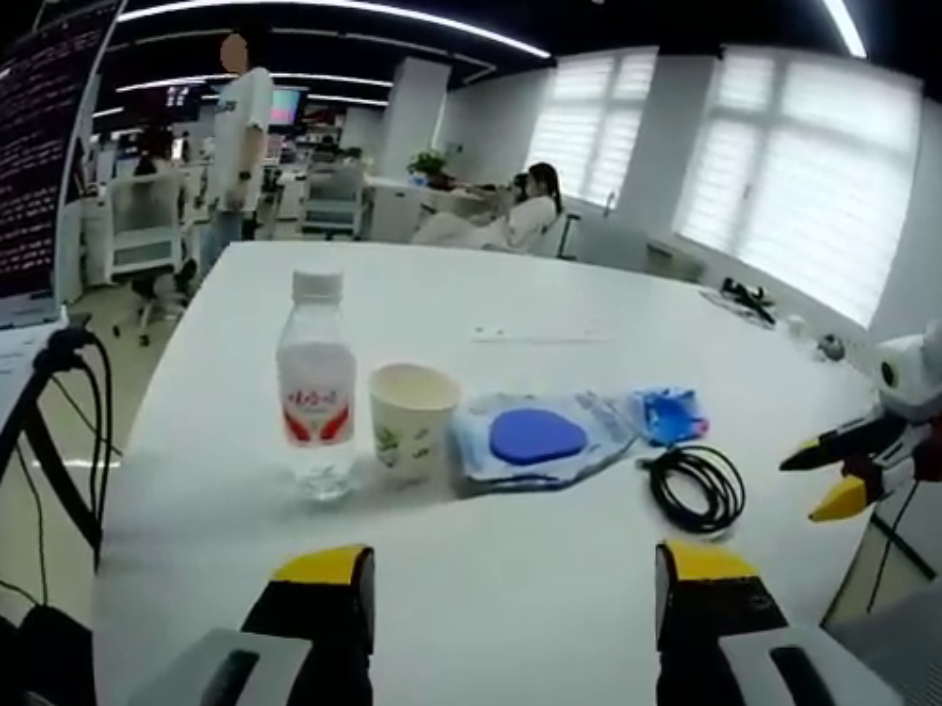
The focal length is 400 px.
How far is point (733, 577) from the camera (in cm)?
8.0
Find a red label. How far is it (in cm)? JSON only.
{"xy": [313, 386], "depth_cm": 22.3}
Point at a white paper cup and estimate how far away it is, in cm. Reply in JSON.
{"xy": [411, 420], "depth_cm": 28.2}
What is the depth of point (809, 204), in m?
1.941
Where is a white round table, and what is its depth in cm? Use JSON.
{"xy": [520, 322], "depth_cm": 71.1}
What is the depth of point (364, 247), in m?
0.949
